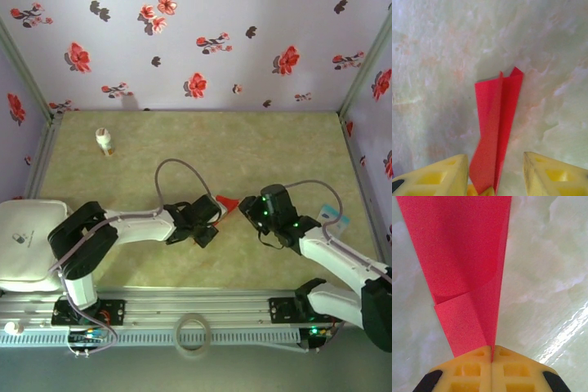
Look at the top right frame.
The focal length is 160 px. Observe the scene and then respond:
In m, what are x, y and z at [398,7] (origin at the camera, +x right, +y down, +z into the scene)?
(-0.239, -0.236, 0.415)

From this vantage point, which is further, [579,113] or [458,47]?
[458,47]

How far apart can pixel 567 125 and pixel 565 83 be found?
0.040 metres

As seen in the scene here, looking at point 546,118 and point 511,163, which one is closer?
point 546,118

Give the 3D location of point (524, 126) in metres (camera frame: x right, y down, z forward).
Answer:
(0.039, 0.033, 0.180)

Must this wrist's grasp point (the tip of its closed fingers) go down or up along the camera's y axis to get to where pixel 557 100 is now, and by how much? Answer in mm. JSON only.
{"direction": "up", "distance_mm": 34}

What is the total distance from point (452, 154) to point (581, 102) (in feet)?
0.790

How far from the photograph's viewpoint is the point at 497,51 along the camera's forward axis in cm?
19.7

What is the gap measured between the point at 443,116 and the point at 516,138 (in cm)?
16.6

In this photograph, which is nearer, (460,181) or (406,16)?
(460,181)

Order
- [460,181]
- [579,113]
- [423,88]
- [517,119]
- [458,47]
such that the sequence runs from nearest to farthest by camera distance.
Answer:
[460,181], [579,113], [517,119], [458,47], [423,88]

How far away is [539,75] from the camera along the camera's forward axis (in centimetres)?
16.1

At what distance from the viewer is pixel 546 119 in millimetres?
161

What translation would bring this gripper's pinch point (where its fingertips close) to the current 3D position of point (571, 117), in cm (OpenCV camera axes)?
(7.1, -1.8, 5.1)

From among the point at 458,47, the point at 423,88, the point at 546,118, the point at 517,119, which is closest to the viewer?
the point at 546,118

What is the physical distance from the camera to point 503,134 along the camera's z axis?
0.197m

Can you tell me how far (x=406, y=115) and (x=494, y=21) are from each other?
0.374 metres

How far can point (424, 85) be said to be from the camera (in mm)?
352

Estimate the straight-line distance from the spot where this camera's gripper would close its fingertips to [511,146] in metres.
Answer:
0.108

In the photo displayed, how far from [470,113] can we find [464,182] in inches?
6.50

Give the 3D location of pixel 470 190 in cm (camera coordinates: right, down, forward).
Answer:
(-2.4, 11.4, 19.6)

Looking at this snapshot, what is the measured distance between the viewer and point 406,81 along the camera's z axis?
0.426 m

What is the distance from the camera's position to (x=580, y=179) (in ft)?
0.200

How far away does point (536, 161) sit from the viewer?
0.077 m

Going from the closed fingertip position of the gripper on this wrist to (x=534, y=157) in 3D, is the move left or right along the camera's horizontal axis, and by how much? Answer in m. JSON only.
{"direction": "right", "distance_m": 0.020}

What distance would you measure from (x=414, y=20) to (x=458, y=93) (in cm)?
22.2

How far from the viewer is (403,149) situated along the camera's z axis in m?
0.500
